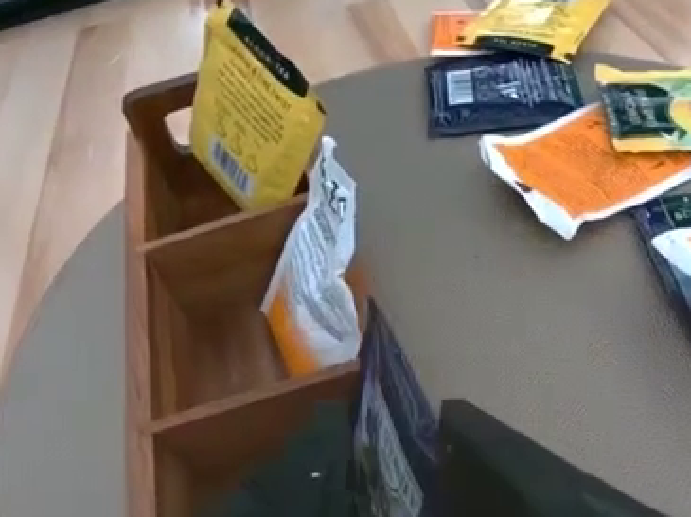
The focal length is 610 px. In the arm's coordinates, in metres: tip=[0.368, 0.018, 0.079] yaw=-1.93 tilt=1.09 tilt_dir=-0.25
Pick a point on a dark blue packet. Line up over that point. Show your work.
Dark blue packet: pixel (396, 472)
Going straight down, the gripper lands at: (404, 452)
Error right in the image ≈ -0.002 m
Error up in the image ≈ -0.002 m
Image right, in the arm's axes = (cos(yaw), sin(yaw)) = (cos(-1.93), sin(-1.93)) = (-0.352, -0.936)
Image up, in the arm's axes = (-sin(yaw), cos(yaw)) = (0.936, -0.352)
Move = error right · image right + error up · image up = -0.002 · (-0.352, -0.936) + (-0.002) · (0.936, -0.352) = (-0.001, 0.003) m
Target = tip + move = (0.368, 0.018) + (-0.001, 0.003) = (0.367, 0.021) m
Distance to move = √((-0.001)² + 0.003²) = 0.003 m
Lined up already (within 0.02 m)? 0.003 < 0.02, so yes
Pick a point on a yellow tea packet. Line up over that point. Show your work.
Yellow tea packet: pixel (252, 97)
Going straight down, the gripper lands at: (404, 452)
Error right in the image ≈ -0.048 m
Error up in the image ≈ 0.155 m
Image right, in the arm's axes = (cos(yaw), sin(yaw)) = (cos(-1.93), sin(-1.93)) = (-0.352, -0.936)
Image up, in the arm's axes = (-sin(yaw), cos(yaw)) = (0.936, -0.352)
Move = error right · image right + error up · image up = -0.048 · (-0.352, -0.936) + 0.155 · (0.936, -0.352) = (0.162, -0.010) m
Target = tip + move = (0.368, 0.018) + (0.162, -0.010) = (0.530, 0.008) m
Distance to move = √(0.162² + (-0.010)²) = 0.162 m
Lined up already (within 0.02 m)? 0.162 ≥ 0.02, so no
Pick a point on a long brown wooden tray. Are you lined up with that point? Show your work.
Long brown wooden tray: pixel (165, 260)
Going straight down, the gripper lands at: (404, 452)
Error right in the image ≈ -0.084 m
Error up in the image ≈ 0.103 m
Image right, in the arm's axes = (cos(yaw), sin(yaw)) = (cos(-1.93), sin(-1.93)) = (-0.352, -0.936)
Image up, in the arm's axes = (-sin(yaw), cos(yaw)) = (0.936, -0.352)
Move = error right · image right + error up · image up = -0.084 · (-0.352, -0.936) + 0.103 · (0.936, -0.352) = (0.126, 0.042) m
Target = tip + move = (0.368, 0.018) + (0.126, 0.042) = (0.494, 0.060) m
Distance to move = √(0.126² + 0.042²) = 0.133 m
Lined up (within 0.02 m)? 0.133 ≥ 0.02, so no
